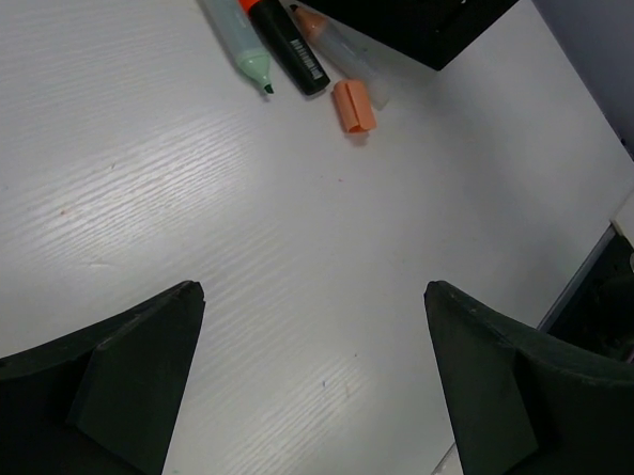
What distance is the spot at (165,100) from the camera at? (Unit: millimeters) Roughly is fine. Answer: 264mm
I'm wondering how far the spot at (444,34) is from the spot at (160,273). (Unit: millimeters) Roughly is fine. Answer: 297mm
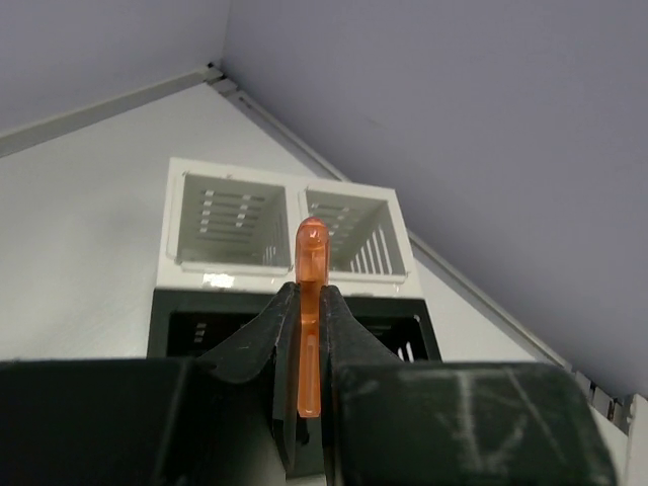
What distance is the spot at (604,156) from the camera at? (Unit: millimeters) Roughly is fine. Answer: 378mm
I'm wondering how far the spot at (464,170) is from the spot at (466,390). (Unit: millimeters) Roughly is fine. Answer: 474mm
